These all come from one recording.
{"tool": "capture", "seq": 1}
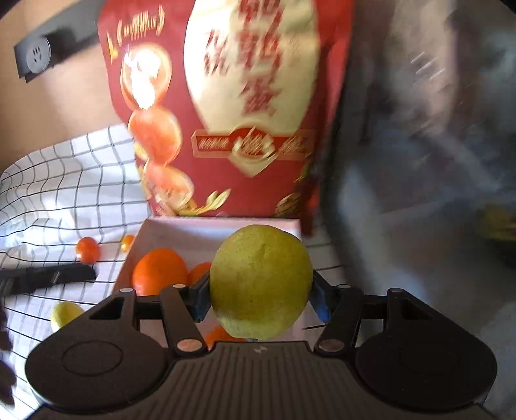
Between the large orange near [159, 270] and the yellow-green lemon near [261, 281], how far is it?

17.5 centimeters

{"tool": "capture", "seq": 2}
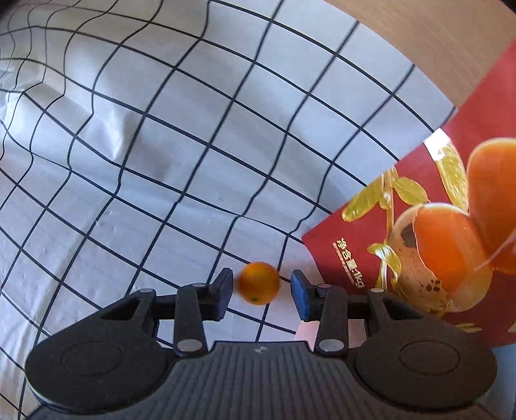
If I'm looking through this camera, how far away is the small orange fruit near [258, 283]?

15.7 centimeters

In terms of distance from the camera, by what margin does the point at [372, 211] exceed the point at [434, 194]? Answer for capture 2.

3.7 centimeters

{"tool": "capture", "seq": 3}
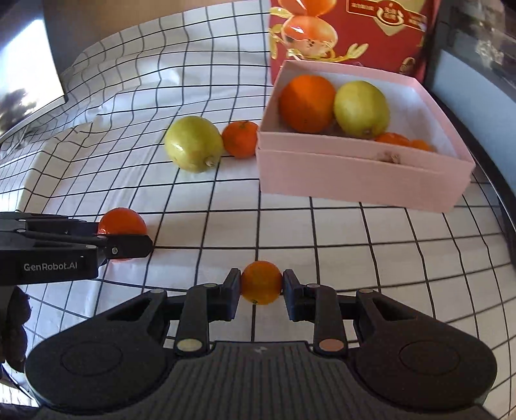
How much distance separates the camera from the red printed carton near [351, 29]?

23.7 centimeters

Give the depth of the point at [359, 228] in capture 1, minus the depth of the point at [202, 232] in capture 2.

7.0 centimeters

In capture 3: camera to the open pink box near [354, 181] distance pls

19.6 centimeters

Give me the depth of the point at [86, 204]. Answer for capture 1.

34.1 centimeters

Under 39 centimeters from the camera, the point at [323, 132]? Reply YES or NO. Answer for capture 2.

YES

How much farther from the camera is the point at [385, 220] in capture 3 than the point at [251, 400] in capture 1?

16.2 centimeters

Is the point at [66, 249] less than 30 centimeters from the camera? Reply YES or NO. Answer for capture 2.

YES

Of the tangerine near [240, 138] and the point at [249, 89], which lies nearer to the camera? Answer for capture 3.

the tangerine near [240, 138]

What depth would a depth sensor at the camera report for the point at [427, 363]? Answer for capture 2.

4.0 centimeters

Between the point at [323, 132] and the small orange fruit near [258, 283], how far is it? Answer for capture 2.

12.5 centimeters

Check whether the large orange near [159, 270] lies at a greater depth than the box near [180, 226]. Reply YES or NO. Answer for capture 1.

NO

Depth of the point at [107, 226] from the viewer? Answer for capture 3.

16.9 centimeters

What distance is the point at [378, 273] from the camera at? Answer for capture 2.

15.4 centimeters

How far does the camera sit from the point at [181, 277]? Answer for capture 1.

25.3 centimeters

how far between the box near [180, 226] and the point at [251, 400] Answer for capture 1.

27.4 centimeters

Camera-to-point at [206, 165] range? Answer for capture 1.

25.1 centimeters

